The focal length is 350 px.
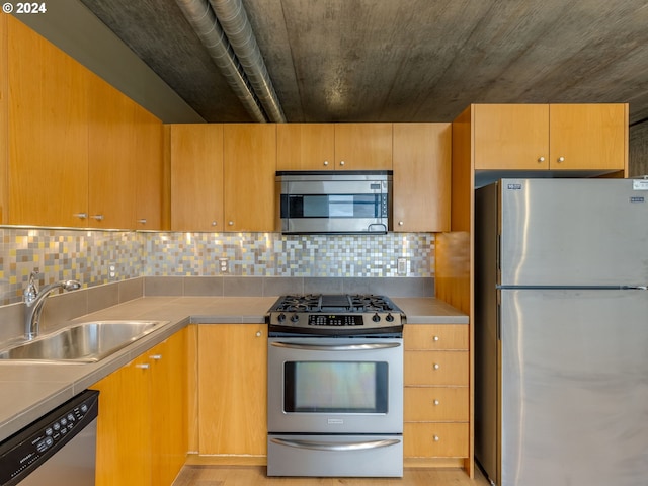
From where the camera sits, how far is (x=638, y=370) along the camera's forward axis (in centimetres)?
190

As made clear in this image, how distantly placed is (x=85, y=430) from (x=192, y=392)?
3.22 feet

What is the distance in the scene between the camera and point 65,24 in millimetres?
1800

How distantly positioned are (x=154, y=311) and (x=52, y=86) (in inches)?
53.0

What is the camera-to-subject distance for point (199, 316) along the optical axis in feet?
6.97

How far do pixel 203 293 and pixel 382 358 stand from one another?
1522mm

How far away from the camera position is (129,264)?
2594 mm

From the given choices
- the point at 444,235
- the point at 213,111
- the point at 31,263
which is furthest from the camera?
the point at 213,111

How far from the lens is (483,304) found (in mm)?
2117

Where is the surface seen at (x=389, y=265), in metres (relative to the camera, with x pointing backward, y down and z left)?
(-2.79, 0.18, -0.52)

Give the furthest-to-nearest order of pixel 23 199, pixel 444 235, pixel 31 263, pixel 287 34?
pixel 444 235 → pixel 287 34 → pixel 31 263 → pixel 23 199

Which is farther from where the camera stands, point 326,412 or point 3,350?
point 326,412

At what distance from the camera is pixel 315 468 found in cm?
205

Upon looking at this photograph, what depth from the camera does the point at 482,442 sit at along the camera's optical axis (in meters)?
2.15

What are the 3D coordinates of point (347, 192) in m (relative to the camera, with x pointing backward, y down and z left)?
(-2.40, -0.34, -0.16)

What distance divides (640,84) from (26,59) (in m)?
4.00

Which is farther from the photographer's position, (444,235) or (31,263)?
(444,235)

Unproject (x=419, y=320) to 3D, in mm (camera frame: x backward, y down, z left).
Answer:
(-2121, 467, -576)

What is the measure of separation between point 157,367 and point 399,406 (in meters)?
1.35

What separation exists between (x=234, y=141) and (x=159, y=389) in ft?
5.35

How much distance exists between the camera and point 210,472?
2.16 meters

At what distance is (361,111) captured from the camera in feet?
10.8

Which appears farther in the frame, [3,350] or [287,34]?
[287,34]
